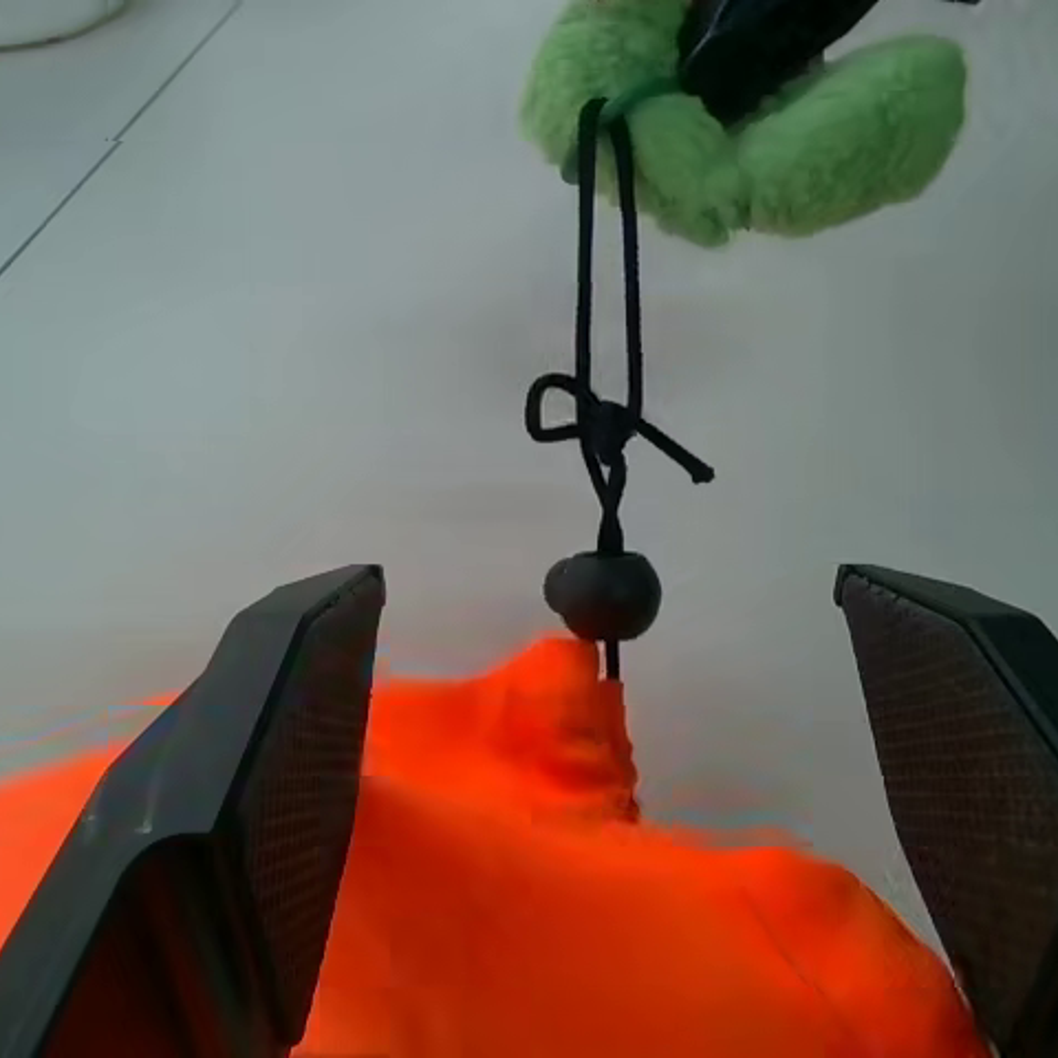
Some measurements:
Measured across, the bead seen at (x=600, y=591) comes to 1.8 cm.
